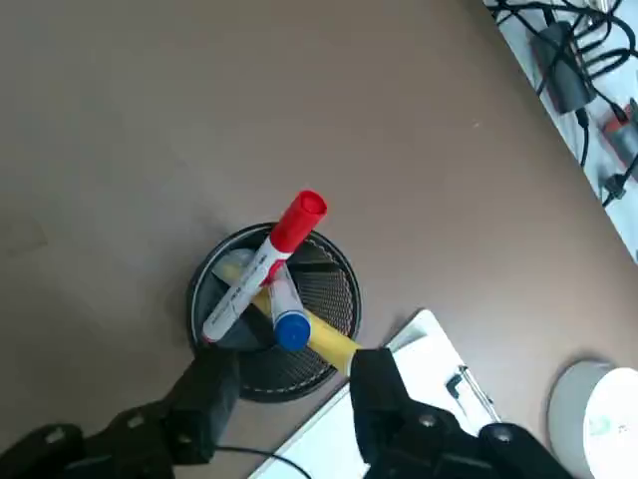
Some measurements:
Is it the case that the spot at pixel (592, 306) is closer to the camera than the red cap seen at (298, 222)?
no
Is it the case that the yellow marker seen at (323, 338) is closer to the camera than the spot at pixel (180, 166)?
yes
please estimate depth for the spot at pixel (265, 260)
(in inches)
7.5 inches
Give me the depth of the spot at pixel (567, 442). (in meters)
0.367 meters
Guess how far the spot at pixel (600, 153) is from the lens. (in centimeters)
45.8 centimeters
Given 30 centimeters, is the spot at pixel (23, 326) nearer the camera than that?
yes
